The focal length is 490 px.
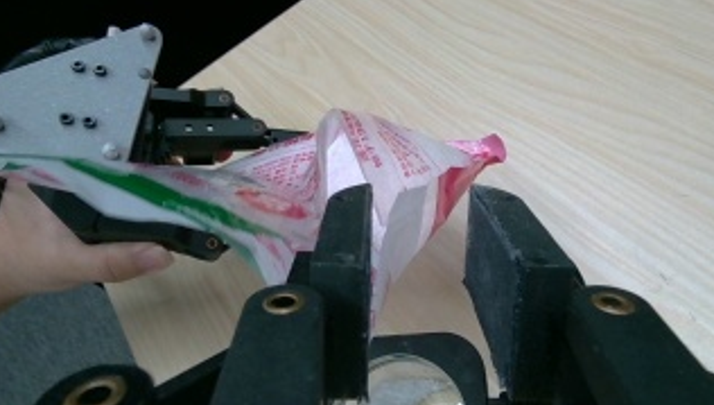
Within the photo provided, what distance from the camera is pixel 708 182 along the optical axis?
28.9 centimetres

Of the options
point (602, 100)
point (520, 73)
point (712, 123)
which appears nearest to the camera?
point (712, 123)

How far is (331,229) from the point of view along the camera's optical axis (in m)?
0.087

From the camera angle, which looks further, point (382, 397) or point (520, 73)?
point (520, 73)

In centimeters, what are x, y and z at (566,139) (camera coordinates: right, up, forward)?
(14.5, 4.4, 33.3)

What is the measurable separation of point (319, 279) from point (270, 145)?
0.564ft

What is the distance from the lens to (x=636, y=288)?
27.0 centimetres

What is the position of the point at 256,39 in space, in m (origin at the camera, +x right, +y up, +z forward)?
(-0.101, 0.164, 0.497)

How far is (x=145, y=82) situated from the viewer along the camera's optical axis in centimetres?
18.4

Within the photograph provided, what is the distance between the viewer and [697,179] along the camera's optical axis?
0.292m

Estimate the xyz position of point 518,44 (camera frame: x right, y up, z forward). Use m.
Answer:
(0.132, 0.129, 0.393)

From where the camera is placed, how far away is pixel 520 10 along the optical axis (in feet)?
1.356

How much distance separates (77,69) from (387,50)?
300 mm

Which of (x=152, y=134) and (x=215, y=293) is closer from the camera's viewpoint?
(x=152, y=134)

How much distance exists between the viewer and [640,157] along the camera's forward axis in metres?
0.311

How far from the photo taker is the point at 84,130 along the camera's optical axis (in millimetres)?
171

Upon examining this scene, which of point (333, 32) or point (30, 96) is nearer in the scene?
point (30, 96)

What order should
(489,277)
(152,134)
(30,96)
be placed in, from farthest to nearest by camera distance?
(152,134) > (30,96) > (489,277)

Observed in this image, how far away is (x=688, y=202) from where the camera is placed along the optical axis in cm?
28.6

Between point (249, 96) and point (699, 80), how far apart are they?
359 millimetres

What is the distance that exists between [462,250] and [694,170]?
0.153m

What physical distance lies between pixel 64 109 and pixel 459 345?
0.564ft
